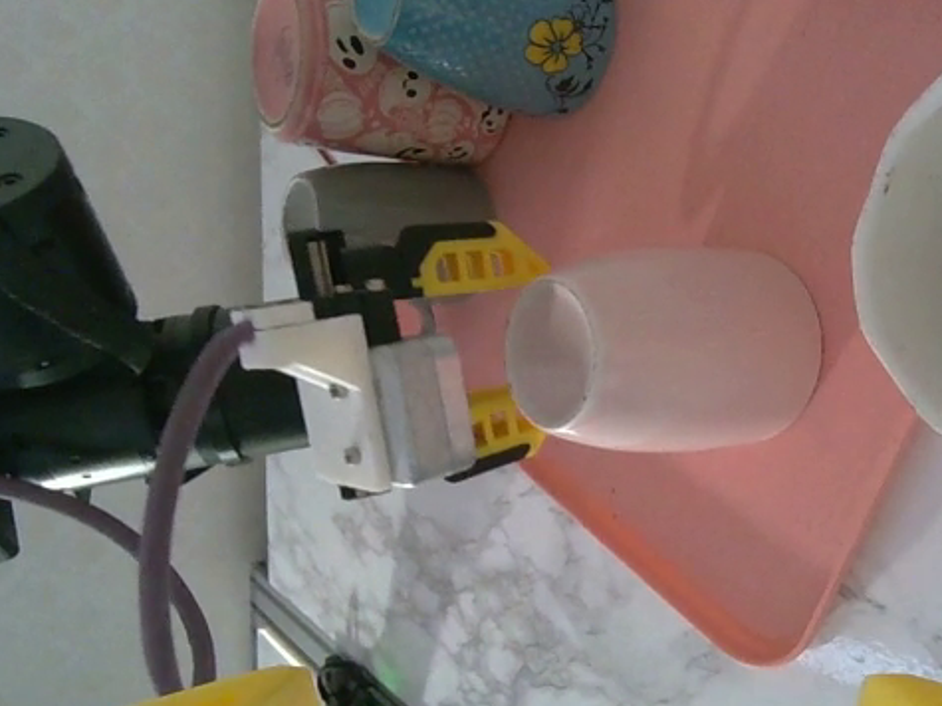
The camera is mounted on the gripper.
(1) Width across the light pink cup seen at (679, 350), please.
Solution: 71 millimetres
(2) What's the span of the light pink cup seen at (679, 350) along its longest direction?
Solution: 119 millimetres
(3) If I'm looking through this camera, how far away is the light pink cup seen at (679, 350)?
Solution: 259 millimetres
